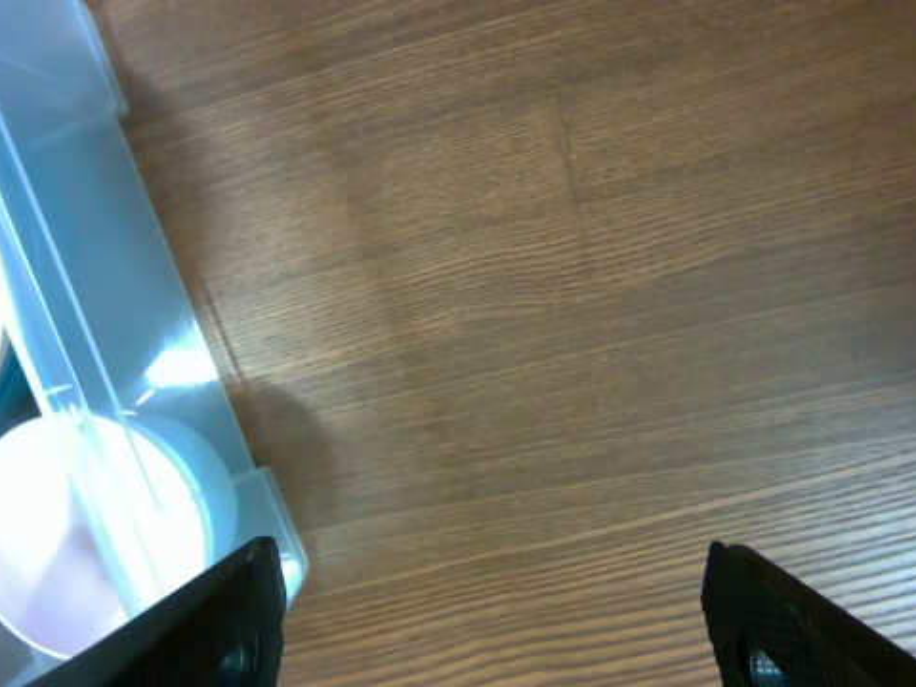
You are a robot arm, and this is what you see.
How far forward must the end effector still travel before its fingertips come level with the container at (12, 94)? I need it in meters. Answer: Approximately 0.185 m.
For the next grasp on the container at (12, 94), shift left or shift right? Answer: Left.
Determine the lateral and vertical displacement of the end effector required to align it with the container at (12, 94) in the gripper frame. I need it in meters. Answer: Left by 0.196 m / up by 0.059 m.
